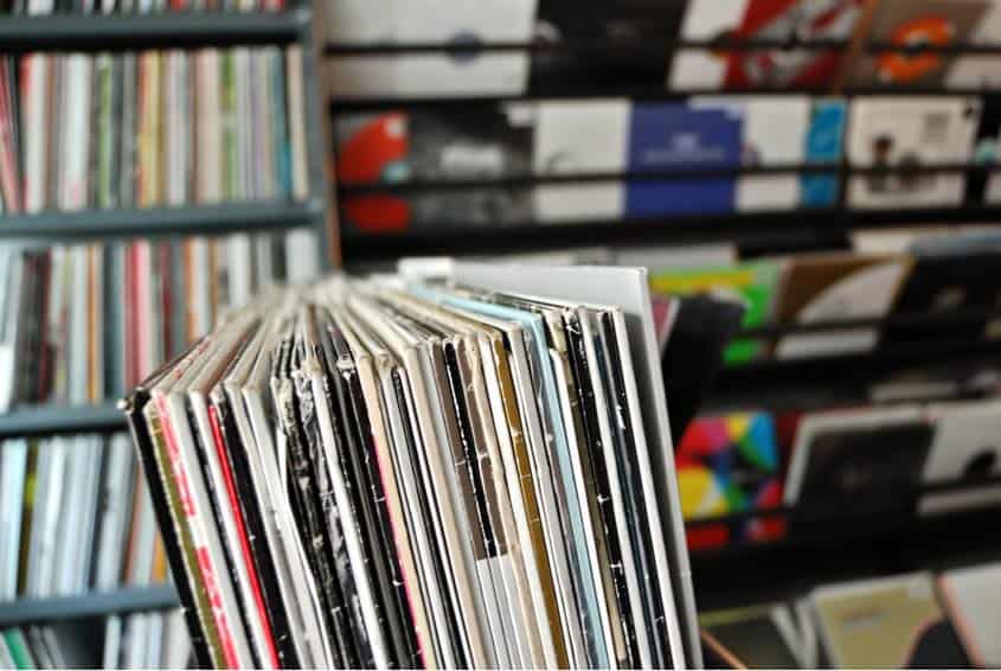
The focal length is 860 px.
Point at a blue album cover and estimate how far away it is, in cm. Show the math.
Pixel: (682, 153)
Edge pixels: (640, 216), (718, 109)
Apparent span = sqrt((718 - 640)**2 + (216 - 109)**2) = 132 px
True span ~ 36.0 cm
Distance = focal length * true span / apparent span = 860 * 36.0 / 132 = 234.5 cm
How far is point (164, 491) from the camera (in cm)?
95.8
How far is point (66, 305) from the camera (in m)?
1.948
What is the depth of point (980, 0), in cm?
232.9
